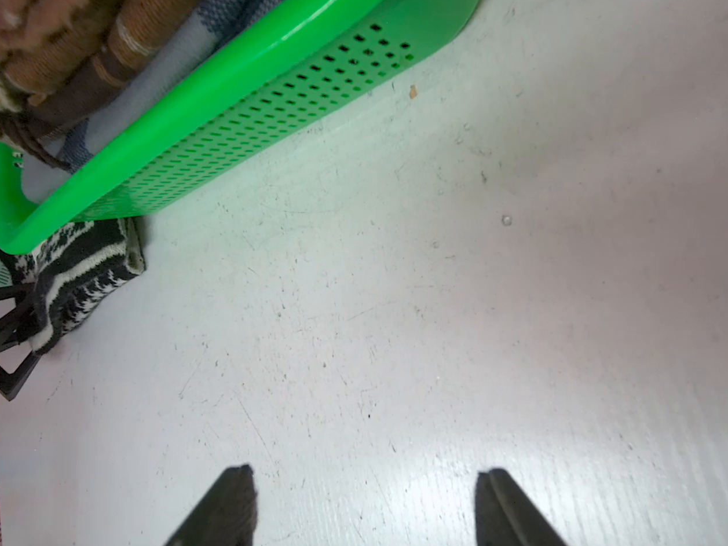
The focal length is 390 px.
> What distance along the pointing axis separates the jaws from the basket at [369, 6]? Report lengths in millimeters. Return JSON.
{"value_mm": 60}
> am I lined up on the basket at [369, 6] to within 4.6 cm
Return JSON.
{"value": false}
